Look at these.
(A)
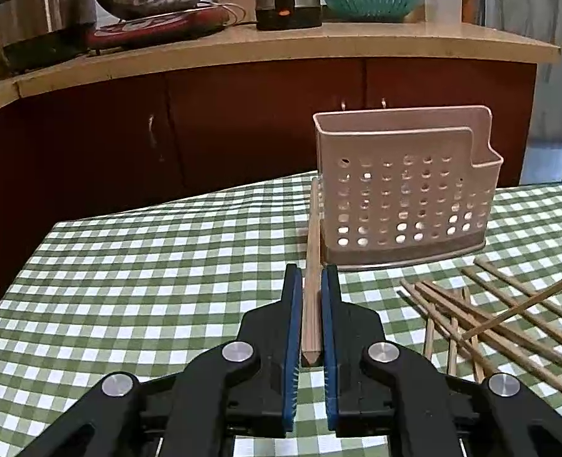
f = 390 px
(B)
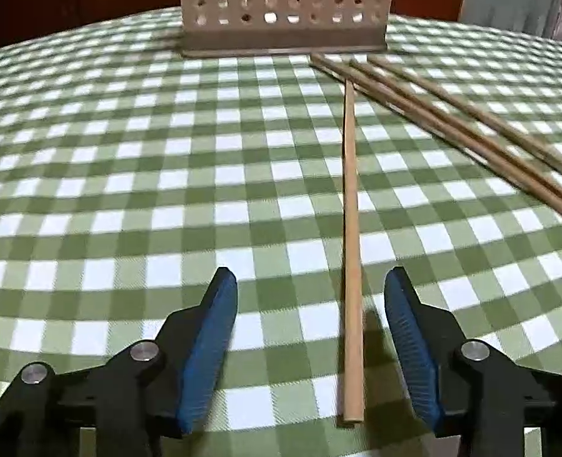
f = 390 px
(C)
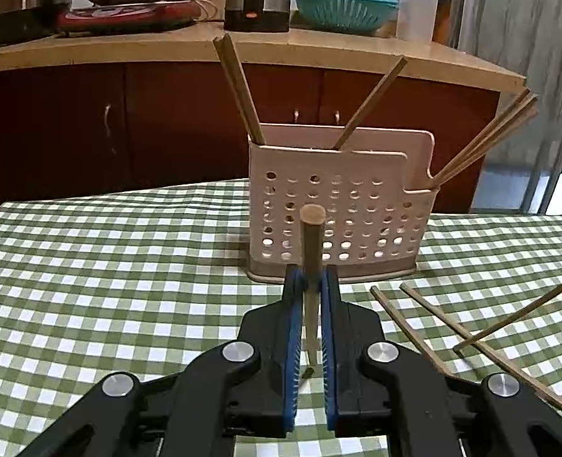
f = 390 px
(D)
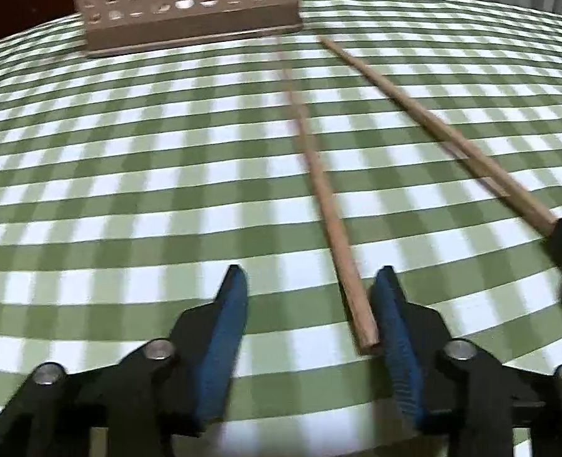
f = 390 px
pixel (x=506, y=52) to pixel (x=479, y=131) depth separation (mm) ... 72
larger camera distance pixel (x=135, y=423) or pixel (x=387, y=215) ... pixel (x=387, y=215)
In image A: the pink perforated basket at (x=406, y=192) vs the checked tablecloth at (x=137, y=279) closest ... pink perforated basket
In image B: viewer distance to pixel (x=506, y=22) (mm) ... 1319
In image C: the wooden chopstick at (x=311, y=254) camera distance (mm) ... 108
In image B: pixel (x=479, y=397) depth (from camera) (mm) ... 65
